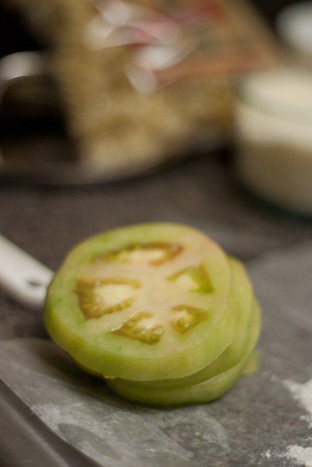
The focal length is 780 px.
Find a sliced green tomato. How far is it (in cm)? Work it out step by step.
Position in the image: (154, 311)
Endpoints: (49, 285), (255, 335)
Apparent size = √((255 - 49)² + (335 - 285)²) = 212 px
Actual size ≈ 8.6 cm
Distance from the camera = focal length × actual size / apparent size = 780 × 8.6 / 212 = 31.6 cm
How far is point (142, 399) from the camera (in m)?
0.310
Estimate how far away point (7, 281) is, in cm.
37.6
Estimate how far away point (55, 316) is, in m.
0.313
